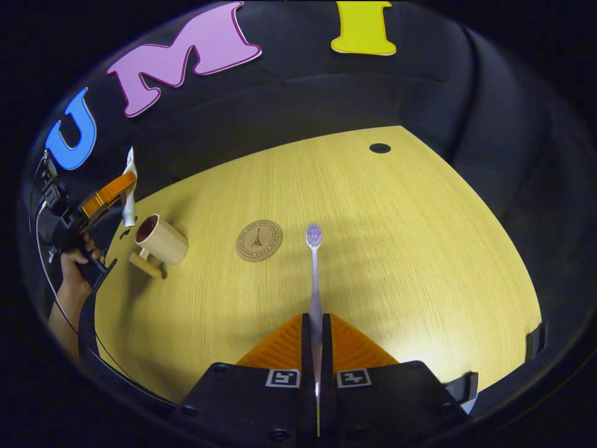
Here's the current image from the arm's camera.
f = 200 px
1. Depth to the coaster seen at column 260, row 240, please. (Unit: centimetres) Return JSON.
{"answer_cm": 35.6}
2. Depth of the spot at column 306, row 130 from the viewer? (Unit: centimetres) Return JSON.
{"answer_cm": 50.4}
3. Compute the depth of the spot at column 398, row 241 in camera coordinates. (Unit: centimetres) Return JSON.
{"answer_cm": 28.6}
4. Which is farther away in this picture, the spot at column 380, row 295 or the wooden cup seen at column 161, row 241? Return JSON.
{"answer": "wooden cup seen at column 161, row 241"}
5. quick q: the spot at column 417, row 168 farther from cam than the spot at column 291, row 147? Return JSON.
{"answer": false}
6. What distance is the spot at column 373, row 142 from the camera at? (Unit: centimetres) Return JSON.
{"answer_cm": 48.1}
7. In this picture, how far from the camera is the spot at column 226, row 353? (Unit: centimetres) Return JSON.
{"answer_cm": 22.8}
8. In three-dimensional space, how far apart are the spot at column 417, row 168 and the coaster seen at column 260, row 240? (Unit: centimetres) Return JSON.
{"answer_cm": 38.2}
